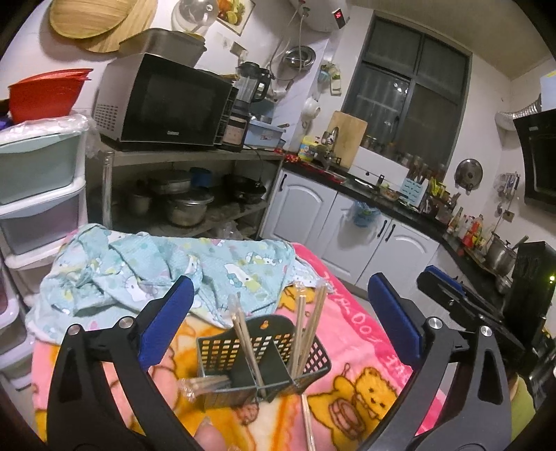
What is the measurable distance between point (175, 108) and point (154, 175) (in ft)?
1.418

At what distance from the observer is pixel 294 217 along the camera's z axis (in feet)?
5.030

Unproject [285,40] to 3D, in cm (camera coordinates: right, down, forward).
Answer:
(6.4, -143.8, 125.8)

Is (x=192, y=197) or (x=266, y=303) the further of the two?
(x=192, y=197)

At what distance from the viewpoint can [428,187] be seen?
5.025 ft

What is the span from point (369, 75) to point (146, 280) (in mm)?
2332

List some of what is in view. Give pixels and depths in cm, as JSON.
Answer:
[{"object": "basket", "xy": [264, 350], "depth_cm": 28.1}]

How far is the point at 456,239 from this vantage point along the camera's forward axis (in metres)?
1.260

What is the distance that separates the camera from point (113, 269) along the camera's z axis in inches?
13.13

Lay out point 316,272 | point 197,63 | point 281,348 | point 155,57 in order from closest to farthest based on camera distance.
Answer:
1. point 281,348
2. point 155,57
3. point 316,272
4. point 197,63

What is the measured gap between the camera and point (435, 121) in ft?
4.739

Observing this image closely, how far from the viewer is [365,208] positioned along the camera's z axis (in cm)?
124.9

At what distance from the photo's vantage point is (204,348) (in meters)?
0.232

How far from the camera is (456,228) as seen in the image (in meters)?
1.375

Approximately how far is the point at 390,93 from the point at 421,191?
3.268 feet

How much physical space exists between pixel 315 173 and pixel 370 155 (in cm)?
70.3

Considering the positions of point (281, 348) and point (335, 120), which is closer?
point (281, 348)

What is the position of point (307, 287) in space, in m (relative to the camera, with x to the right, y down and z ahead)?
(0.083, 0.186, 0.575)
